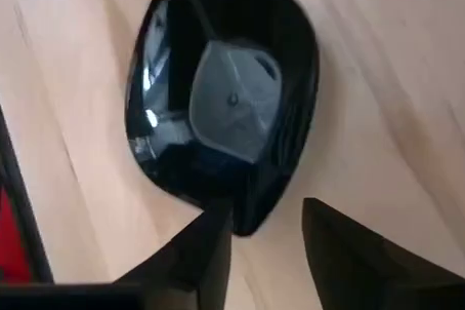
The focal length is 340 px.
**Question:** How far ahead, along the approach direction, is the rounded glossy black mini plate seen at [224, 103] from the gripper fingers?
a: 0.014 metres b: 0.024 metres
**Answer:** b: 0.024 metres

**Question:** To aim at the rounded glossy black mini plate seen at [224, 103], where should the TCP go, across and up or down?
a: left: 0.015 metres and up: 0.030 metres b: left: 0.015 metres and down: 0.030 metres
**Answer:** a: left: 0.015 metres and up: 0.030 metres

